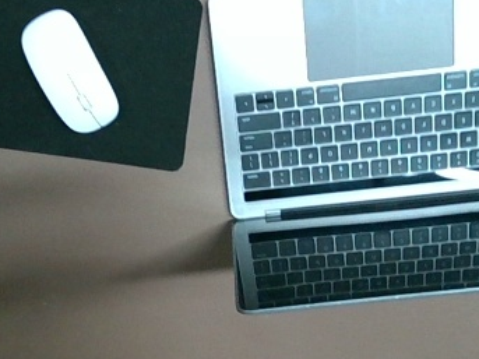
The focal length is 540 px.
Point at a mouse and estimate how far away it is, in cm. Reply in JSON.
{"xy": [69, 73], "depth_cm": 48.5}
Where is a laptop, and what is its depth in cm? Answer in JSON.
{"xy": [386, 91], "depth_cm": 49.9}
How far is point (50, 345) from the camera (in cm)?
57.1
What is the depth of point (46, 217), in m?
0.54
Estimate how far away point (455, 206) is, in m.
0.51
